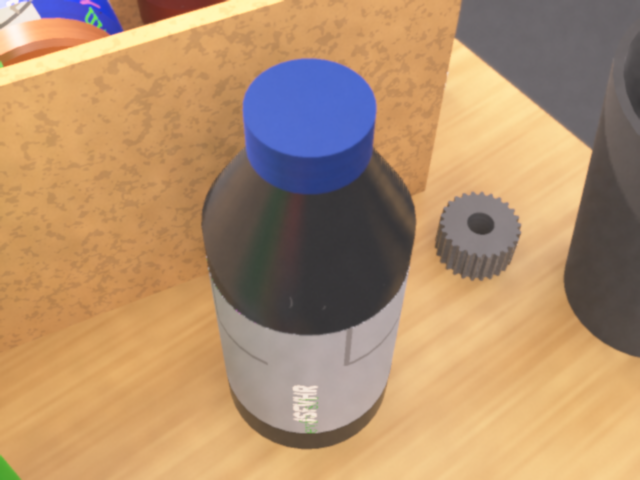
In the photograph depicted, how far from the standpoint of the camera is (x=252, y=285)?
0.685 ft

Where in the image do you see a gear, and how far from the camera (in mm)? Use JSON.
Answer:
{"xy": [476, 248], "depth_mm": 314}

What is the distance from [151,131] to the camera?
25.3 cm

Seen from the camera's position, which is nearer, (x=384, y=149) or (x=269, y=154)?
(x=269, y=154)

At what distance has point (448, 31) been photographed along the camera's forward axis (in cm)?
27.8

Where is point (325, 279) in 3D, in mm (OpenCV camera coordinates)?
(1, 10, 205)

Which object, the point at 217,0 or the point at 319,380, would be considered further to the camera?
the point at 217,0

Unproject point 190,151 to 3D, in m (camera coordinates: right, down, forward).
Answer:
(-0.041, -0.028, 0.267)

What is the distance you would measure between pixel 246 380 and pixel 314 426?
29 mm

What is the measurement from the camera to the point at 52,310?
300mm

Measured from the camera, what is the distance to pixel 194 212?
0.960 feet

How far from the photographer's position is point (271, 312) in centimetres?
21.3

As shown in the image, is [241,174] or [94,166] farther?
[94,166]

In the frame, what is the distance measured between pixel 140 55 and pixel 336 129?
0.237 ft

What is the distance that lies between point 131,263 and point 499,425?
0.140 m

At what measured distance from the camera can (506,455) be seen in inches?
11.30

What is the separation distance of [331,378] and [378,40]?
0.106 m

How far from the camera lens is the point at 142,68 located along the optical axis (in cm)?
23.2
